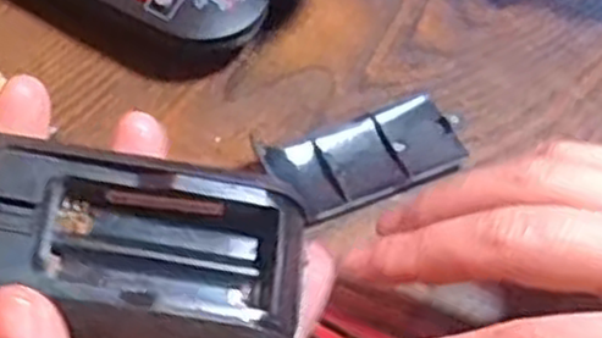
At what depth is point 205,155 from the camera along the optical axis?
0.305 m

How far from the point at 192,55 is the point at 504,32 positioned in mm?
117

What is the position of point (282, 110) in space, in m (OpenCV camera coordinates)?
(-0.007, -0.020, 0.316)

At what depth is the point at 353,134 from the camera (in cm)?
30.8

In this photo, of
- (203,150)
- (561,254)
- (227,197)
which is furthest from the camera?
(203,150)

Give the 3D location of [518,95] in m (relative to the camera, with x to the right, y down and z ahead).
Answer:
(0.075, -0.025, 0.329)

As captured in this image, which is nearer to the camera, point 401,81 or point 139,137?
point 139,137

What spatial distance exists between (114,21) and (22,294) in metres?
0.168

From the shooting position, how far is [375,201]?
29.8 centimetres

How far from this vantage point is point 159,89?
0.313 meters

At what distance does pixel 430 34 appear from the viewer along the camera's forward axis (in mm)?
339

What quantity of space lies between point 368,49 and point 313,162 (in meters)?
0.057

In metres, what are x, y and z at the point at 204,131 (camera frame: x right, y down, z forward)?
(-0.034, -0.013, 0.308)

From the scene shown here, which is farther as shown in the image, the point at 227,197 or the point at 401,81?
the point at 401,81

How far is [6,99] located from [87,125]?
0.338 feet

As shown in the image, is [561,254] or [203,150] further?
[203,150]

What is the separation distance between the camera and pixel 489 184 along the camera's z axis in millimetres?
241

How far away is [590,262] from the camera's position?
0.220m

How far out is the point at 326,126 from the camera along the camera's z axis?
31.3cm

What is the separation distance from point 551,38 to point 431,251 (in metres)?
0.142

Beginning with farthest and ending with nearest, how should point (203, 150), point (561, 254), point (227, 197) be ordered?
1. point (203, 150)
2. point (561, 254)
3. point (227, 197)

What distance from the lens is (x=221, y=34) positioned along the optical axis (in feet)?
0.992

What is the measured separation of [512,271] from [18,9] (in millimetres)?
203
